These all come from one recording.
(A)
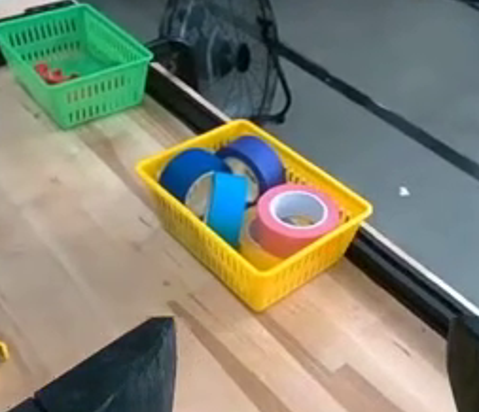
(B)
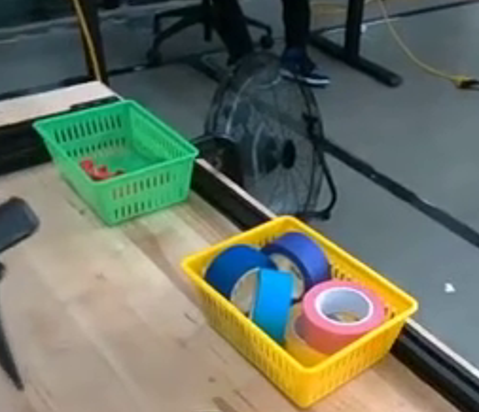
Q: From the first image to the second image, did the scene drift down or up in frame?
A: down
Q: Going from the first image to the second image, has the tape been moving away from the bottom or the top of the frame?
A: the top
